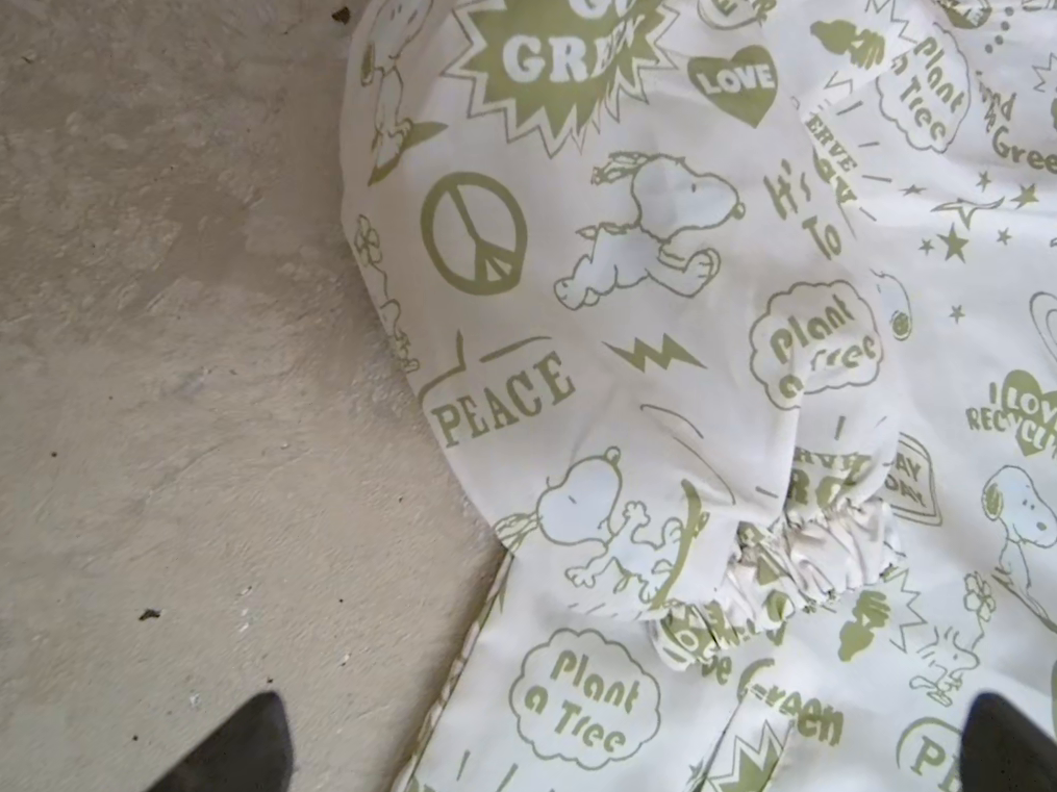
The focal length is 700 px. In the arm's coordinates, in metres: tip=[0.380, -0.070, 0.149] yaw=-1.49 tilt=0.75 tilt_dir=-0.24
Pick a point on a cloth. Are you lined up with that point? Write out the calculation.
Cloth: at (932, 312)
Where the gripper would land if lowered vertically: (511, 616)
Error right in the image ≈ 0.166 m
Error up in the image ≈ 0.102 m
Image right, in the arm's axes = (cos(yaw), sin(yaw)) = (cos(-1.49), sin(-1.49)) = (0.081, -0.997)
Image up, in the arm's axes = (-sin(yaw), cos(yaw)) = (0.997, 0.081)
Move = error right · image right + error up · image up = 0.166 · (0.081, -0.997) + 0.102 · (0.997, 0.081) = (0.115, -0.157) m
New position = tip + move = (0.380, -0.070) + (0.115, -0.157) = (0.495, -0.227) m
Distance to move = √(0.115² + (-0.157)²) = 0.195 m
Lined up (within 0.02 m)? 0.195 ≥ 0.02, so no
